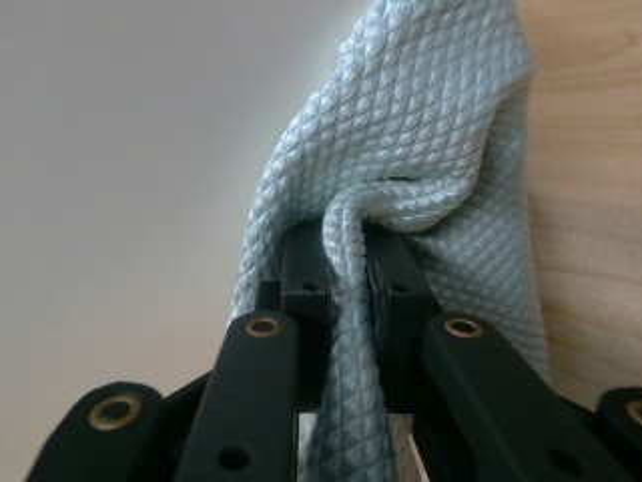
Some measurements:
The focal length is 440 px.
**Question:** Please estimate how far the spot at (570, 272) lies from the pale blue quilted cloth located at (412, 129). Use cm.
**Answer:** 7.8 centimeters

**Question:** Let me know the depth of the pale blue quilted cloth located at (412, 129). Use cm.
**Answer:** 9.4 centimeters

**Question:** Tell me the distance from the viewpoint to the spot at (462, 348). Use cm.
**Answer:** 6.7 centimeters

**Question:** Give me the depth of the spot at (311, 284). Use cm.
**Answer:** 8.0 centimeters

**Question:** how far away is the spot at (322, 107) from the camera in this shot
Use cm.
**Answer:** 9.0 centimeters

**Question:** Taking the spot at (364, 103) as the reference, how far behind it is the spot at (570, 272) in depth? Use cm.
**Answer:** 4.6 centimeters

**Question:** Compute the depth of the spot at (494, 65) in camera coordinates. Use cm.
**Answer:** 9.3 centimeters

